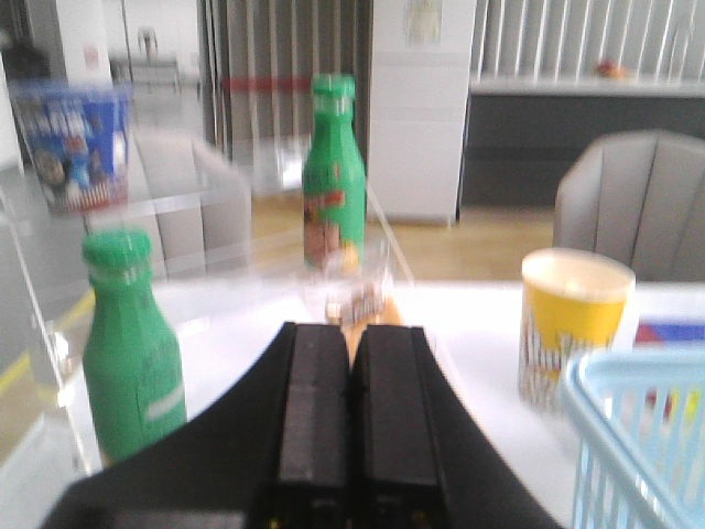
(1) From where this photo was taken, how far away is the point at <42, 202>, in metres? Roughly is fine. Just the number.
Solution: 0.46
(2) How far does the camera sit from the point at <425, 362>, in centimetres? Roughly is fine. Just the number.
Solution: 10
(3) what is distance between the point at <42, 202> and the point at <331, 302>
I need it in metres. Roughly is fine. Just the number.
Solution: 0.27
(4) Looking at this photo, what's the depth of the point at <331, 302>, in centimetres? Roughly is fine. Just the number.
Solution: 53
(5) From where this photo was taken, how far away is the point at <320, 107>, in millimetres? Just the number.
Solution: 503
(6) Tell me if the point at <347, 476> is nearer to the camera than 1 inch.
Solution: no
